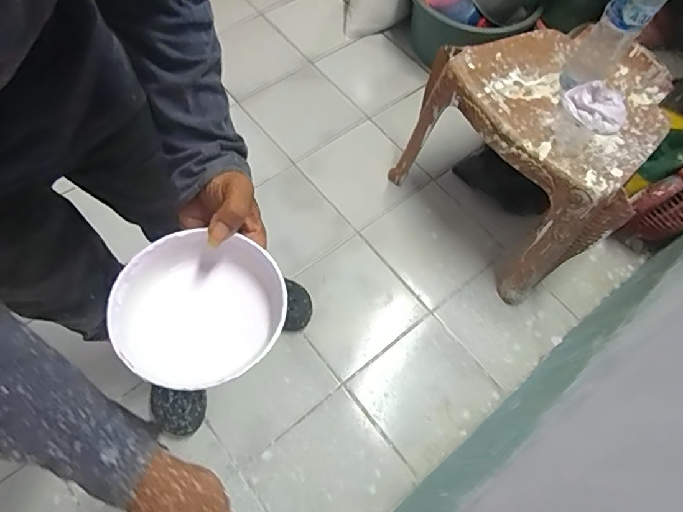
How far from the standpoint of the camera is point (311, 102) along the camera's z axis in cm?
162.9

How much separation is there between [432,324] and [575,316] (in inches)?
15.58

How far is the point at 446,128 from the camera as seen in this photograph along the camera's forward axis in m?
1.62

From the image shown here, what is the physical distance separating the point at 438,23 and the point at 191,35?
128.6cm

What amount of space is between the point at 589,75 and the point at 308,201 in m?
0.78

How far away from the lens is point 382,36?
1751 mm

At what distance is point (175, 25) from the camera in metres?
0.41

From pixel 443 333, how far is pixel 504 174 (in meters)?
0.57

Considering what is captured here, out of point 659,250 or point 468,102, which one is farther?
point 659,250

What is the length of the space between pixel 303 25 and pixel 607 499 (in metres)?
1.73

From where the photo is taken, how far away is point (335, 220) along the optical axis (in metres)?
1.39

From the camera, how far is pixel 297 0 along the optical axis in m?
1.79

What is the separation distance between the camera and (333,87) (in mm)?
1653

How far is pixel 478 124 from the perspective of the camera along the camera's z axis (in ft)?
3.42

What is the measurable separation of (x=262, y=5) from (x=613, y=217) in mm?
1435

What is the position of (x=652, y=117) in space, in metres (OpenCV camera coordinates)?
(0.712, -0.317, 1.096)

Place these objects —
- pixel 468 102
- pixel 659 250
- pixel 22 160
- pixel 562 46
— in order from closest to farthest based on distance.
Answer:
pixel 22 160, pixel 468 102, pixel 562 46, pixel 659 250

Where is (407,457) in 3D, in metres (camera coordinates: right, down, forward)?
(0.151, 0.462, 1.101)

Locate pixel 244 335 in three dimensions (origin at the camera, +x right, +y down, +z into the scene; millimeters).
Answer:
(-82, 68, 408)

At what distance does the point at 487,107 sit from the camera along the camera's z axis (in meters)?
1.03

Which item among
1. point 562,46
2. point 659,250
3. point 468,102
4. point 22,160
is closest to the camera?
point 22,160

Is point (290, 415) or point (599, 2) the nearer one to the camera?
point (290, 415)
